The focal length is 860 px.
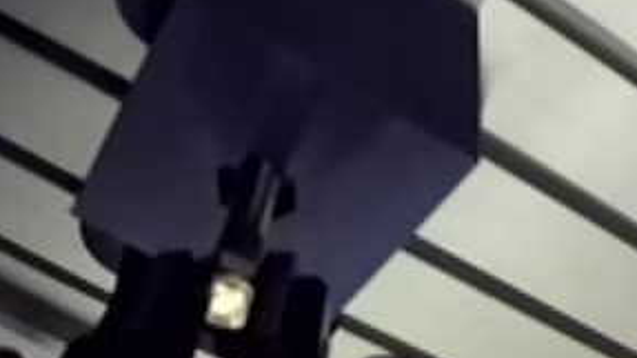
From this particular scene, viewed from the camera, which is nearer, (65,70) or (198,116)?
(198,116)

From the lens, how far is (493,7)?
23.7 centimetres

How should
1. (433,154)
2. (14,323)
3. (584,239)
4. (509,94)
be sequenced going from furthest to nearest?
(14,323) > (584,239) > (509,94) > (433,154)

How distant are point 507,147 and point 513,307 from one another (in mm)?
71

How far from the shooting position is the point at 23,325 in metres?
0.34

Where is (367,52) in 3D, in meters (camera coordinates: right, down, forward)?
(0.011, -0.028, 0.189)

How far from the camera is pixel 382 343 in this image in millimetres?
337

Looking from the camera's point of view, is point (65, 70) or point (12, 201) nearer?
point (65, 70)

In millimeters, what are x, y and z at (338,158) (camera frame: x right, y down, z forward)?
(4, -4, 191)

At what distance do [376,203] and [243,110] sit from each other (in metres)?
0.04

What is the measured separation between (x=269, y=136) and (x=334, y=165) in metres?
0.02

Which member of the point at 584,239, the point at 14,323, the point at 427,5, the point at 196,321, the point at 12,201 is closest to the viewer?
the point at 196,321

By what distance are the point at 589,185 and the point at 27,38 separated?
0.19 metres

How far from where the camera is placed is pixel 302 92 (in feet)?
0.59

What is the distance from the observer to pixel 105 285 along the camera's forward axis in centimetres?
33.6

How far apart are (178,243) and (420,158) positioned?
6.6cm

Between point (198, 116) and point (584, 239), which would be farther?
point (584, 239)

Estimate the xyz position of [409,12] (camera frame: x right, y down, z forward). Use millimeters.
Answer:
(23, -42, 213)

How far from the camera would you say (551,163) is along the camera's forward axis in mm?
267

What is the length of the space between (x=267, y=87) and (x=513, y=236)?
0.14 m

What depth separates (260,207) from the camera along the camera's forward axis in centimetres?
19.0

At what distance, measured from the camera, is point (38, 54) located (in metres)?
0.27

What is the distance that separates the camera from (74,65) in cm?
27.5
